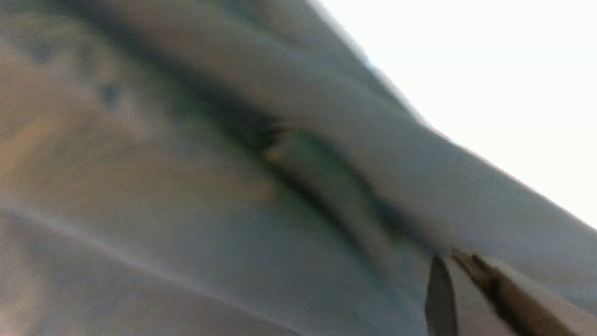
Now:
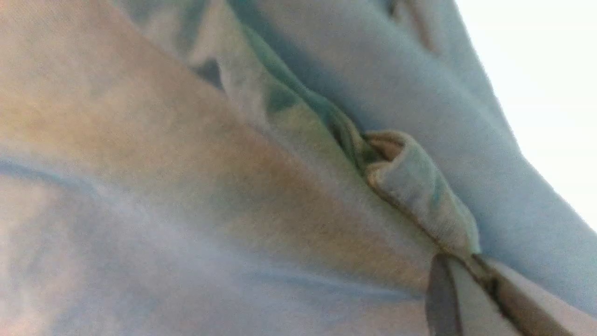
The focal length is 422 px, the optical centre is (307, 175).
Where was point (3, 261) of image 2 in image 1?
out of view
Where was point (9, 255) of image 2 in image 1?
out of view
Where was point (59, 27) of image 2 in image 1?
out of view
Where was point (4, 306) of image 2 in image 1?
out of view
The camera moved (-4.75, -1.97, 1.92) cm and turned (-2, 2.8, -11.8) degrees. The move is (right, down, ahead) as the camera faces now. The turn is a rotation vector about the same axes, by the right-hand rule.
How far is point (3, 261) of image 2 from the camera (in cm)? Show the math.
Match in image 1: out of view, so can't triangulate
Depth by eye ≈ 17.0 cm
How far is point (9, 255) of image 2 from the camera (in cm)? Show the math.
Match in image 1: out of view, so can't triangulate
Depth by eye ≈ 17.0 cm
